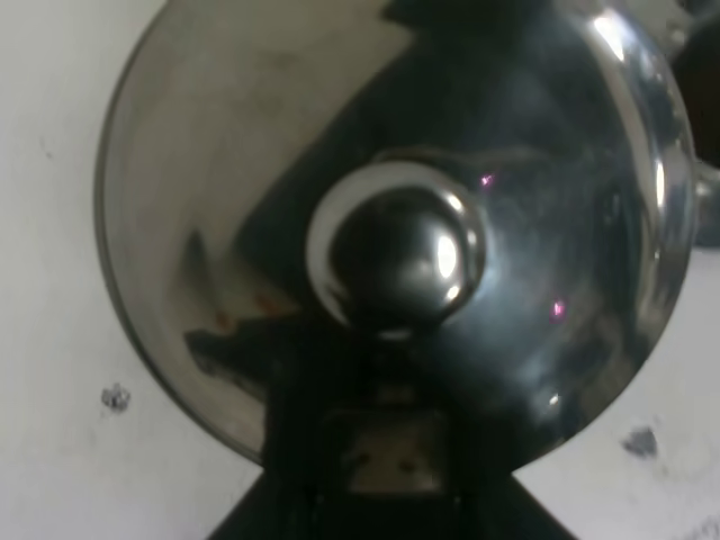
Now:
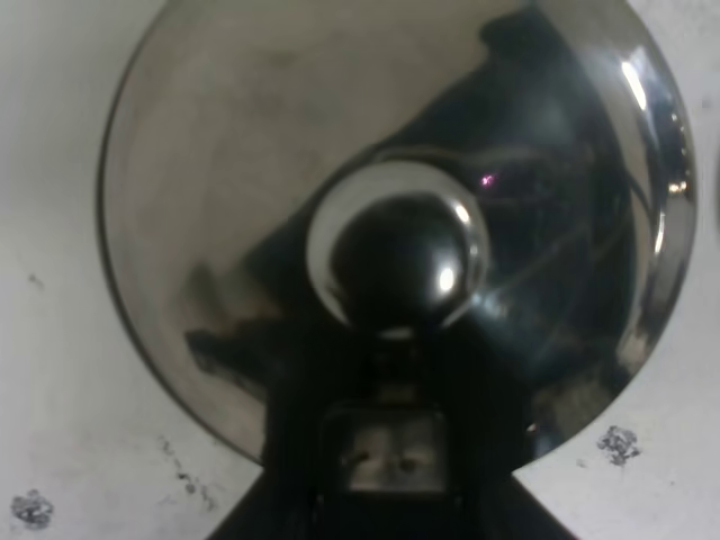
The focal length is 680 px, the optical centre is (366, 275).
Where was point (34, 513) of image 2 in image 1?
[117, 400]
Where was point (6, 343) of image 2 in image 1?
[96, 279]
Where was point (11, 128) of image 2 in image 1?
[97, 136]
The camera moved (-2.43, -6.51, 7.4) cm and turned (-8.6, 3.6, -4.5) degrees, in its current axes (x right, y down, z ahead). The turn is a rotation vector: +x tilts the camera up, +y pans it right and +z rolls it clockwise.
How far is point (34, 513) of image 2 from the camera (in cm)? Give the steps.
Match in image 1: (117, 400)
Lens distortion: small
Without the rotation = (117, 400) rotated by (8.6, -3.6, 4.5) degrees = (66, 277)
Disparity in y = 277 - 513 = -236 px
Pixels from centre = 277 - 275 = 2 px
Depth = (focal length × move down - pixels from centre × move ahead) / disparity = (680 × (-6.51) - 2 × 7.4) / (-236) = (-4426.8 - 14.8) / (-236) = -4441.6 / (-236) = 18.8 cm
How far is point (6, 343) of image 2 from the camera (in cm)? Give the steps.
Match in image 1: (96, 279)
Lens distortion: small
Without the rotation = (96, 279) rotated by (8.6, -3.6, 4.5) degrees = (46, 151)
Disparity in y = 151 - 343 = -192 px
Pixels from centre = 151 - 275 = -124 px
Depth = (focal length × move down - pixels from centre × move ahead) / disparity = (680 × (-6.51) - (-124) × 7.4) / (-192) = (-4426.8 - (-917.6)) / (-192) = -3509.2 / (-192) = 18.3 cm
